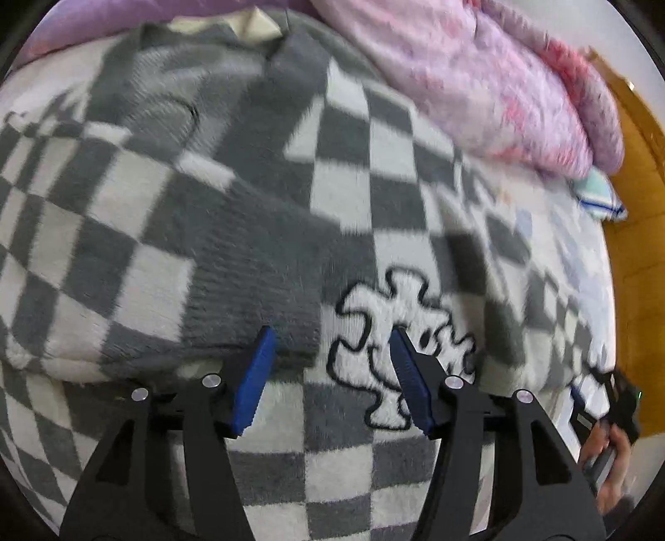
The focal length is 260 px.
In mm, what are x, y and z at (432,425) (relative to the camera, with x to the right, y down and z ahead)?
(31, 48, 63)

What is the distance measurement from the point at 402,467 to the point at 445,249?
17.0 centimetres

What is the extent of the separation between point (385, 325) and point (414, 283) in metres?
0.04

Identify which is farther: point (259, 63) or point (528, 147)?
point (528, 147)

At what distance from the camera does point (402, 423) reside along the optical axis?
5.68 inches

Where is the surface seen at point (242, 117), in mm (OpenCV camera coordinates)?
(-64, -108, 150)

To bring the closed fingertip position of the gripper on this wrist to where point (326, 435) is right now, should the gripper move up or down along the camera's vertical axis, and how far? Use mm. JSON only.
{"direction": "down", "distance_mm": 65}

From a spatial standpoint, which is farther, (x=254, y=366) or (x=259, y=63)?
(x=259, y=63)

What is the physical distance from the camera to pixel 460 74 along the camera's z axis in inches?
9.66

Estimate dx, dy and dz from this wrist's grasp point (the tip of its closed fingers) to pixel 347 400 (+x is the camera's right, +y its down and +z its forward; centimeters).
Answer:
(0.9, 4.4, 0.8)

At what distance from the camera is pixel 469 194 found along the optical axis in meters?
0.21

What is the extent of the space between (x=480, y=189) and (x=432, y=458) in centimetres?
25.6

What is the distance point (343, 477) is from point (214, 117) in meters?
0.26

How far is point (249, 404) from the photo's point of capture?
76 mm

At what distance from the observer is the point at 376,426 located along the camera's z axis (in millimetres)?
140

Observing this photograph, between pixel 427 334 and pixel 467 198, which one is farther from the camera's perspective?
pixel 467 198

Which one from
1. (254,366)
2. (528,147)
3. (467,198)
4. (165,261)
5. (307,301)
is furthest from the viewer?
(528,147)

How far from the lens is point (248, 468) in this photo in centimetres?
10.5

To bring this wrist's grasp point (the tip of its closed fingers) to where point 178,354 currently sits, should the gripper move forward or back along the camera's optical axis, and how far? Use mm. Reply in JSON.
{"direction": "back", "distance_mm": 29}

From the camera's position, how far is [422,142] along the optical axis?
21.2 centimetres

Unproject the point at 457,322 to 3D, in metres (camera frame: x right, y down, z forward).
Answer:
(0.094, 0.040, 0.172)

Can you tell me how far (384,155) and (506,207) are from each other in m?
0.24

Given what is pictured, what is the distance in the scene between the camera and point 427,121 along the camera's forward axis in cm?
22.9

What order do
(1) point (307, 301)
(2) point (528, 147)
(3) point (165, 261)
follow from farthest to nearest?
1. (2) point (528, 147)
2. (1) point (307, 301)
3. (3) point (165, 261)

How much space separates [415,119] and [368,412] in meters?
0.27

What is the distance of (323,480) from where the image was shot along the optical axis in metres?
0.12

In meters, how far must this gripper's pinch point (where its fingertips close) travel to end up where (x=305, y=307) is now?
0.02
